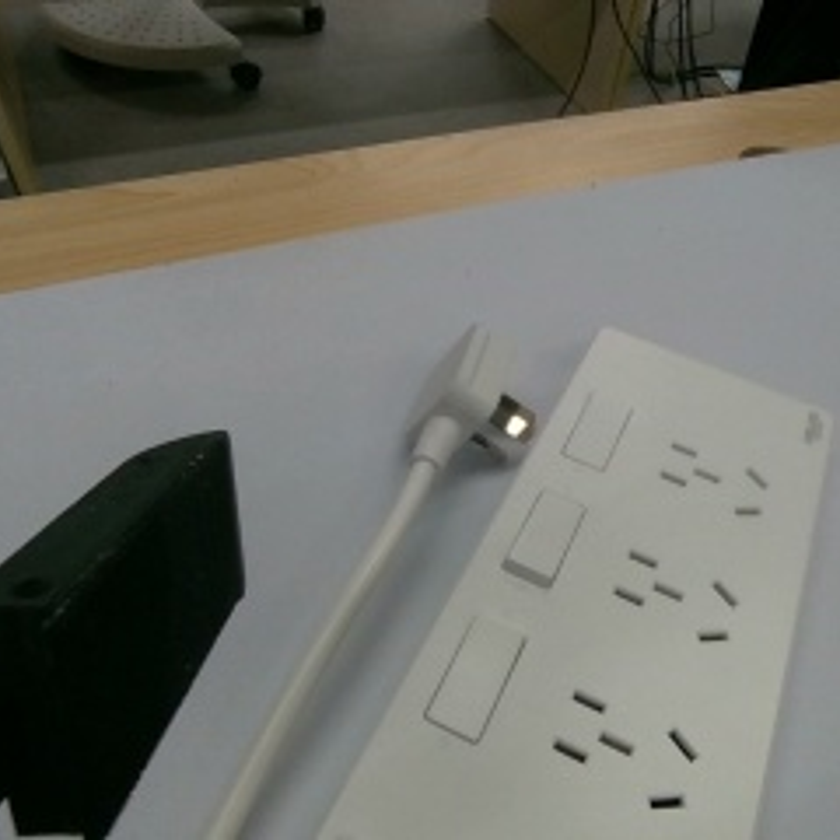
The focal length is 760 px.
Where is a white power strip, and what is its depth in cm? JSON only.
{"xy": [575, 726], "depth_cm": 17.6}
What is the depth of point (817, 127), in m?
0.487
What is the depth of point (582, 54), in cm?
161.2
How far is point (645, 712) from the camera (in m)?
0.180
